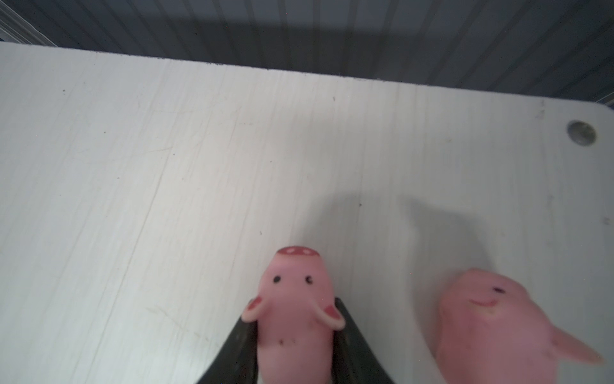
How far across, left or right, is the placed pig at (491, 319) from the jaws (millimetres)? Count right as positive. 65
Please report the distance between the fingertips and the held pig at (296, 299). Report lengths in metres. 0.025
